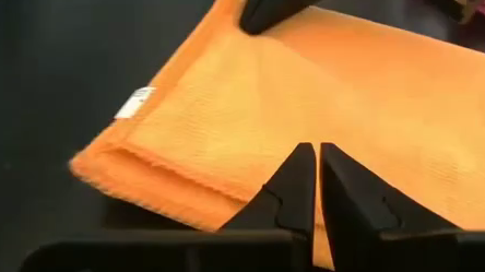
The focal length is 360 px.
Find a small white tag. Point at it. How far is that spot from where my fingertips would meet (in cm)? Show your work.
Where the fingertips would meet: pixel (318, 161), depth ≈ 11.0 cm
Small white tag: pixel (138, 96), depth ≈ 14.6 cm
Ahead = object depth - fingertip depth = 14.6 - 11.0 = 3.6 cm
Right of the fingertips ≈ -7.1 cm
Down from the fingertips ≈ -2.0 cm
Distance = √(ahead² + right² + down²) = √(3.6² + (-7.1)² + (-2.0)²) = 8.2 cm
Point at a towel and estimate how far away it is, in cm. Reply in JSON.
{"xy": [439, 113], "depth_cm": 18.0}
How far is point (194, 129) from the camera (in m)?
0.14
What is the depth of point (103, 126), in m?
0.15
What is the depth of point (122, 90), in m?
0.16
